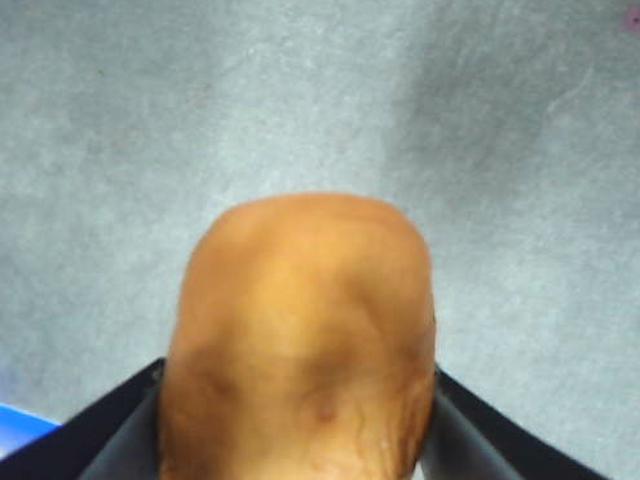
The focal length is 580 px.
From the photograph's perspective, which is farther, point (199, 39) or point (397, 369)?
point (199, 39)

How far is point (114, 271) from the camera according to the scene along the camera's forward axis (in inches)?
10.98

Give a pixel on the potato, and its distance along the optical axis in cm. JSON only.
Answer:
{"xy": [296, 353], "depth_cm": 9.2}

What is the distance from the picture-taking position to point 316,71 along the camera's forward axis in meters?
0.257

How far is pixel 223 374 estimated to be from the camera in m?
0.094

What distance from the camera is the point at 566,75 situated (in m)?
0.251

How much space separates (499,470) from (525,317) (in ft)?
0.634

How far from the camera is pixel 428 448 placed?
11.6 cm

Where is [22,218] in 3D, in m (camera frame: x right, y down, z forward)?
(-0.143, -0.011, 0.277)

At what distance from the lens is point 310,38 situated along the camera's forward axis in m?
0.255

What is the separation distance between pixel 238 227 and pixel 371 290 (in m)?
0.027

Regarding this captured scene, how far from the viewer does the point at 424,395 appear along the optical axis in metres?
0.107

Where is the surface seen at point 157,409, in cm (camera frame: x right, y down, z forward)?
(-3.1, 3.2, 10.8)

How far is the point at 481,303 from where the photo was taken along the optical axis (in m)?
0.271

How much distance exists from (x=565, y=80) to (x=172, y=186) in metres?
0.177

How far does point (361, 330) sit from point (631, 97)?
212 millimetres
